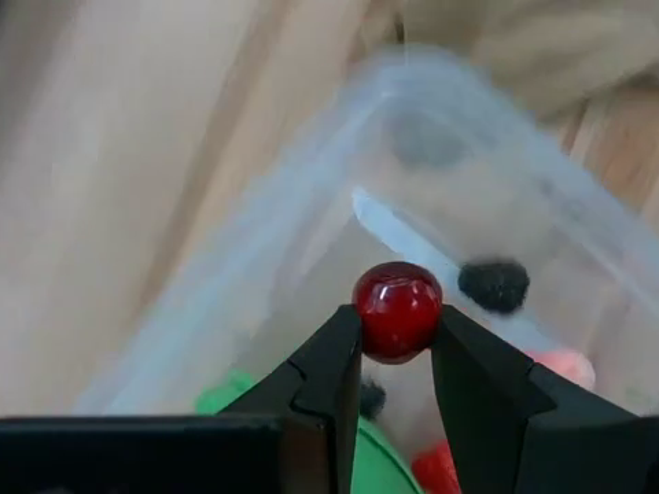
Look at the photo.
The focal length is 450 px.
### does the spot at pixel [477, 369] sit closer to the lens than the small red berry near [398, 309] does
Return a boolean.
True

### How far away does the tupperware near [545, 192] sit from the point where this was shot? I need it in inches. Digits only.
7.4

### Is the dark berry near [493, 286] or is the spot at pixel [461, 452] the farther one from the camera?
dark berry near [493, 286]

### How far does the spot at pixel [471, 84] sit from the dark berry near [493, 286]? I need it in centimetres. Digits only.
8.7

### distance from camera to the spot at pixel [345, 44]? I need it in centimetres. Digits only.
18.3

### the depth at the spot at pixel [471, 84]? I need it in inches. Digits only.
7.3

